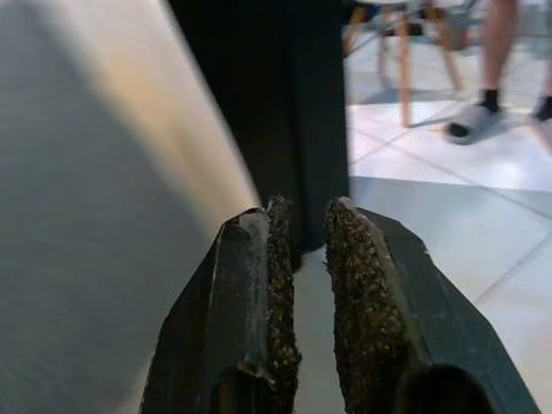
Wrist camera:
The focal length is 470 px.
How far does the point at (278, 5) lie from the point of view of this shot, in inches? 33 inches.
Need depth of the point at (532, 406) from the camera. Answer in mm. Estimated at 61 millimeters.
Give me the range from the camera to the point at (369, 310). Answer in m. It's 0.07 meters away.
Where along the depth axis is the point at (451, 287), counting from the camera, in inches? Around 3 inches.
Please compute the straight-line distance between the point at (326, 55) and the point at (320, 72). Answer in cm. They're about 3 centimeters apart.
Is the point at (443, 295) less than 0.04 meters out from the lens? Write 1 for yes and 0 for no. 0
